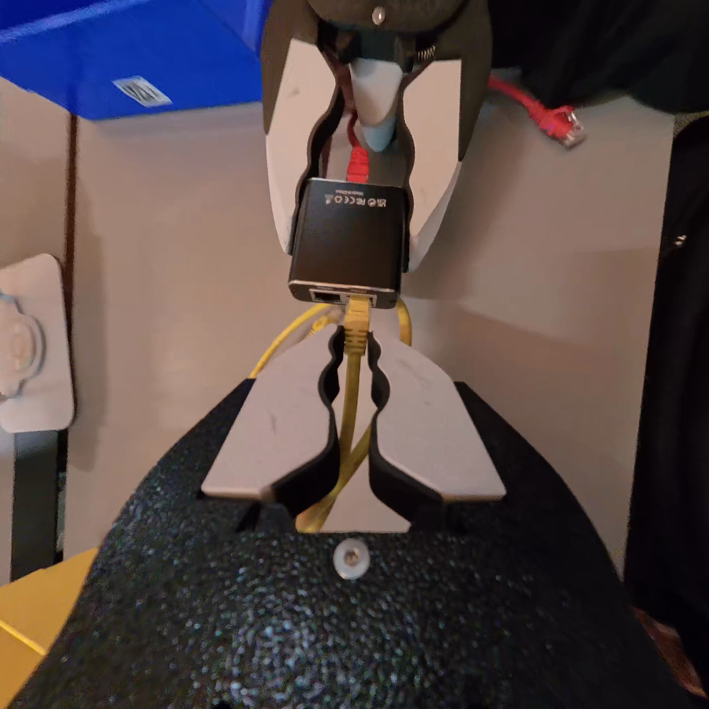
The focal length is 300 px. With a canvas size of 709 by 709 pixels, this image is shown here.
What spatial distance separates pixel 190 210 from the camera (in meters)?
0.314

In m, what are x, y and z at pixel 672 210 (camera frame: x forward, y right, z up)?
(0.234, 0.250, 0.113)

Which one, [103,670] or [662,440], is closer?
[103,670]

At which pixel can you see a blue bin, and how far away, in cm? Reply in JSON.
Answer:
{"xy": [134, 57], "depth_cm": 24.4}

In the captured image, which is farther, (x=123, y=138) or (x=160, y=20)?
(x=123, y=138)

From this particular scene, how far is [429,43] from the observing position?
5.45 inches

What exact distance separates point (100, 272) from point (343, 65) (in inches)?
14.34

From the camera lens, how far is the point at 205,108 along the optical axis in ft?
1.002

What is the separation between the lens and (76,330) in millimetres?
374

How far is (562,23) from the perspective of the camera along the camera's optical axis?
0.165 m

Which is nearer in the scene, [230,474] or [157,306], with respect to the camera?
[230,474]

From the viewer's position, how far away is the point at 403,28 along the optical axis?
130 mm

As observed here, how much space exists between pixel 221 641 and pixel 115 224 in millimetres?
448

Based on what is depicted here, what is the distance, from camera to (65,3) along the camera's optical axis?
1.065ft

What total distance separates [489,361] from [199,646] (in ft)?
0.737

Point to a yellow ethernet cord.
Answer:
[355,330]

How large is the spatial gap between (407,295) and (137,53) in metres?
0.291

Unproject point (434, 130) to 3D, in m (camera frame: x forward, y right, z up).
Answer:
(0.140, 0.038, 0.106)

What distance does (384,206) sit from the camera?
0.475 feet
